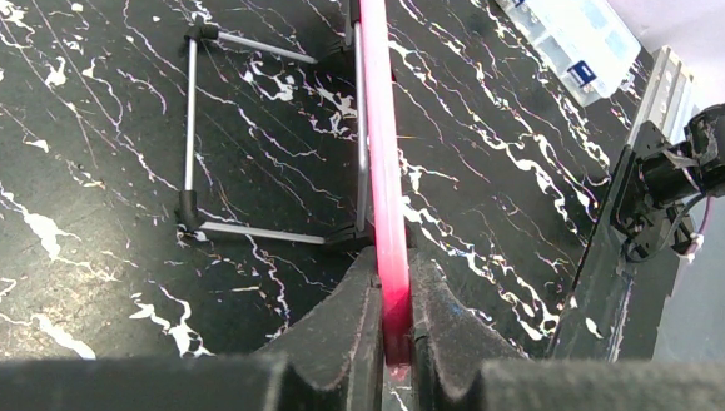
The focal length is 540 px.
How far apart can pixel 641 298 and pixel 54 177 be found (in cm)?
54.5

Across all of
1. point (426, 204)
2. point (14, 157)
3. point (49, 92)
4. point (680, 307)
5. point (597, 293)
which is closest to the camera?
point (14, 157)

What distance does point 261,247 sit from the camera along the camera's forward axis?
14.68 inches

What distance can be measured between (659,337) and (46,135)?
580 millimetres

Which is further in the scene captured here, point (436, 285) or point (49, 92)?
point (49, 92)

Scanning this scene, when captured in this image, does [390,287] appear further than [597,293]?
No

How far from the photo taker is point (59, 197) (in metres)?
0.32

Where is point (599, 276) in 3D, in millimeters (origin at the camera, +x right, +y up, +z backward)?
(243, -73, -538)

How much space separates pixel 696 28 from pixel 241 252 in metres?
0.75

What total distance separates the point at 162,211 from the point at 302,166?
106mm

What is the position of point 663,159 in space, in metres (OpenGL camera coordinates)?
(0.348, 0.053, -0.597)

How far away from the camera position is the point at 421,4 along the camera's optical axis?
1.773 ft

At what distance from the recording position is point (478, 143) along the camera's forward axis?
0.51 metres

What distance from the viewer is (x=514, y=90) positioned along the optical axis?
56.9 cm

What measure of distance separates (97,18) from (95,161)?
4.08 inches

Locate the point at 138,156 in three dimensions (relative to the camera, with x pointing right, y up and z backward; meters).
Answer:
(-0.141, 0.032, -0.353)

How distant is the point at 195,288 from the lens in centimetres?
34.3

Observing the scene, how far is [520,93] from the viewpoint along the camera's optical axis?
57.4 cm

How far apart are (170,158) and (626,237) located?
0.48 metres

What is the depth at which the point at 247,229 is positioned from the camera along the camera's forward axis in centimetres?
36.9

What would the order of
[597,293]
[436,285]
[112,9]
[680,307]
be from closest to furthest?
[436,285] < [112,9] < [597,293] < [680,307]

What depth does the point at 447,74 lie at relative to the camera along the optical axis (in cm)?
52.6

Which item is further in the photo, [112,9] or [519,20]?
[519,20]
